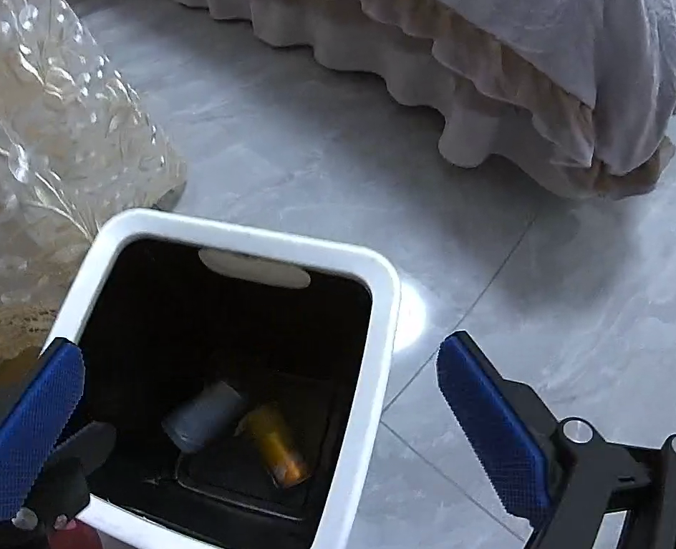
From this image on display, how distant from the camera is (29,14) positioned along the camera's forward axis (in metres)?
0.257

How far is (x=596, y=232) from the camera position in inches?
24.57

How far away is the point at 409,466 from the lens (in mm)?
479

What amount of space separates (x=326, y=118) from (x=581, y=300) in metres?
0.511

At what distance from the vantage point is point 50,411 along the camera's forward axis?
8.2 centimetres

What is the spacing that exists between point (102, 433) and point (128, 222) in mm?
198

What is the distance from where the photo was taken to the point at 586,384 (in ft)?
1.714

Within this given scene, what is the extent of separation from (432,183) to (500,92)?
0.698 feet

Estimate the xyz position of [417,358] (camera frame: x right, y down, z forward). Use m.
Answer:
(0.101, 0.106, 0.538)

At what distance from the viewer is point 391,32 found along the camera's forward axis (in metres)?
0.603

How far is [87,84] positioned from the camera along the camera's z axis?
351mm

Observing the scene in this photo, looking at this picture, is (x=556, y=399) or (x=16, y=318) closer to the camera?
(x=16, y=318)

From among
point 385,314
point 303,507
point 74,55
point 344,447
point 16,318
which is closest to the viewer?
point 344,447

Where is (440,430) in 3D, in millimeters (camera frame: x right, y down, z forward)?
(127, 188, 498)

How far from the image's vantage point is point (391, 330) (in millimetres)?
247

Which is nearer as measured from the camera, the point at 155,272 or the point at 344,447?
the point at 344,447

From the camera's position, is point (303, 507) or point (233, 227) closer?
point (233, 227)

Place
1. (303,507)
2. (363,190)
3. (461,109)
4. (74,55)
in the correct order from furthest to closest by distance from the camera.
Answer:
(363,190), (461,109), (303,507), (74,55)

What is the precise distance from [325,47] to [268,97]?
14.2 centimetres

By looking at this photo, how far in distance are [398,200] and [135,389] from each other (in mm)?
453

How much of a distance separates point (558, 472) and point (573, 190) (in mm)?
572

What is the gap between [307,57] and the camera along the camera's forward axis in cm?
80.4

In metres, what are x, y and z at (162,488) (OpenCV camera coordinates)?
(-0.167, 0.226, 0.388)
